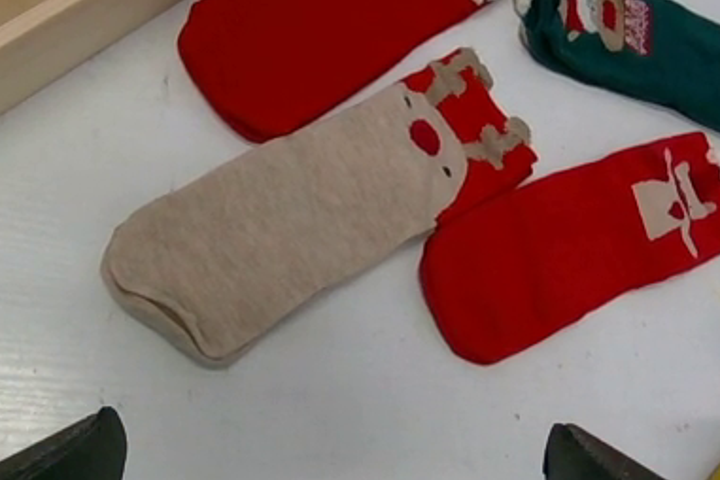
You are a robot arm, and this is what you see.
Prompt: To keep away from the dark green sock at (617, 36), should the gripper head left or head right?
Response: left

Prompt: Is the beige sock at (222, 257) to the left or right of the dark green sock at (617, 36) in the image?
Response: left

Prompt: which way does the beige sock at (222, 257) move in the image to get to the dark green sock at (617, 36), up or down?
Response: up

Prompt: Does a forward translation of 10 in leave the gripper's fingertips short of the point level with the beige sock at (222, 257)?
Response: no

